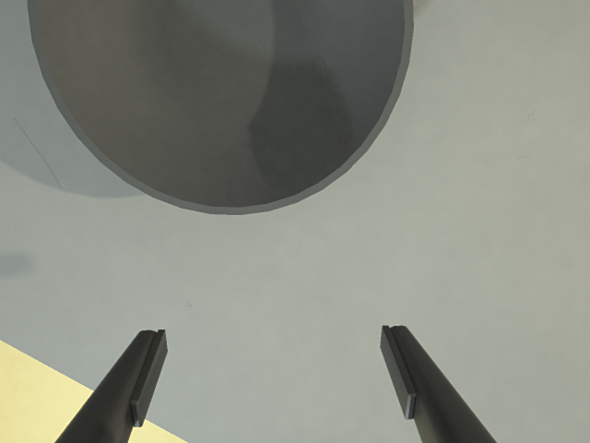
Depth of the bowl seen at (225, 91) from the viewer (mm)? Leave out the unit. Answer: 172
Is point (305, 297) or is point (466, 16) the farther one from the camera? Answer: point (305, 297)
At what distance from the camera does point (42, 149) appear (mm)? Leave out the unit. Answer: 180
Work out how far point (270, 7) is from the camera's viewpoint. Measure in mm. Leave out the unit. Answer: 163
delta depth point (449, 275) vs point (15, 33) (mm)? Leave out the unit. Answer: 42
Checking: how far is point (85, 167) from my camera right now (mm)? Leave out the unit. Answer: 183
